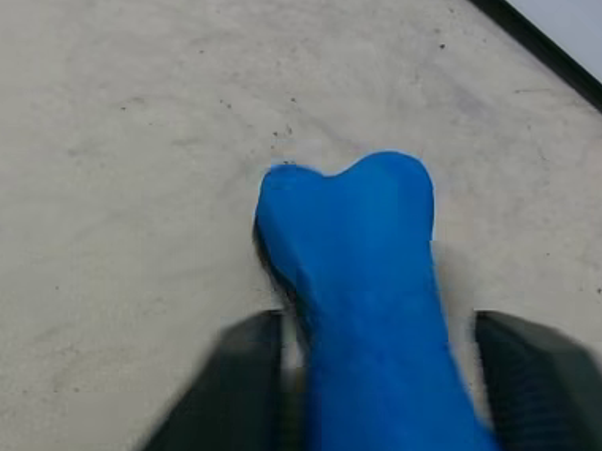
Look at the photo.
I want to know how far the eraser at (x=368, y=345) is from the camera.
It's about 9 cm away.
How far away from the viewer does the spot at (x=118, y=109) sit?
Roughly 15 cm from the viewpoint.
What distance separates the spot at (x=227, y=227) from the camera?
It's about 13 cm away.
